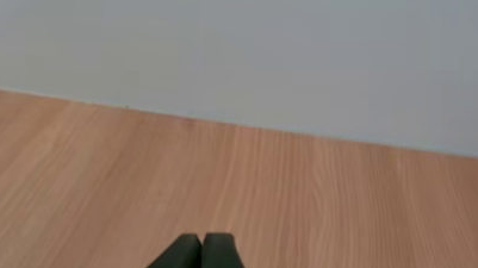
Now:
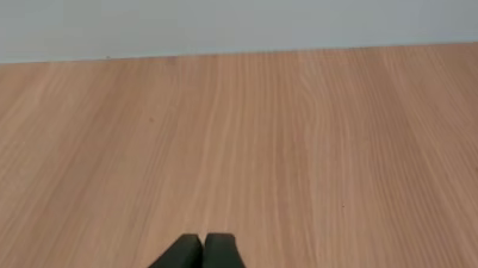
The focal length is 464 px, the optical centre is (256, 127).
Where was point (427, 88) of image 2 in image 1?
[434, 206]
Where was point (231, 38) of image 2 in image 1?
[252, 112]
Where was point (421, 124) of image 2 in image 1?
[423, 248]
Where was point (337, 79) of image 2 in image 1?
[348, 177]
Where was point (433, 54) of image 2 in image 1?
[445, 165]
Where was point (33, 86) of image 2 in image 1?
[50, 125]
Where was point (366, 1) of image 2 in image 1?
[390, 103]
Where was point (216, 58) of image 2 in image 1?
[233, 128]
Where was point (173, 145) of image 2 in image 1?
[178, 225]
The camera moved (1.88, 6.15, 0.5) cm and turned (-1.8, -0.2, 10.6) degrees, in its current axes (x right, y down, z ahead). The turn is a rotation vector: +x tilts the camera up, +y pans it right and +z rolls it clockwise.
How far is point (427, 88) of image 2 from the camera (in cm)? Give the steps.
Match in image 1: (434, 206)
Lens distortion: small
Corrected for the turn = (434, 206) rotated by (1.8, 0.2, -10.6) degrees = (445, 157)
Disparity in y = 157 - 88 = 69 px
Pixels from centre = 157 - 127 = 30 px
Depth = (focal length · move down - pixels from centre · move ahead) / disparity = (464 · 6.15 - 30 · 0.5) / 69 = (2853.6 - 15) / 69 = 2838.6 / 69 = 41.1 cm
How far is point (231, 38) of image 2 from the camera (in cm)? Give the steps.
Match in image 1: (252, 112)
Lens distortion: small
Corrected for the turn = (252, 112) rotated by (1.8, 0.2, -10.6) degrees = (250, 98)
Disparity in y = 98 - 38 = 60 px
Pixels from centre = 98 - 127 = -29 px
Depth = (focal length · move down - pixels from centre · move ahead) / disparity = (464 · 6.15 - (-29) · 0.5) / 60 = (2853.6 - (-14.5)) / 60 = 2868.1 / 60 = 47.8 cm
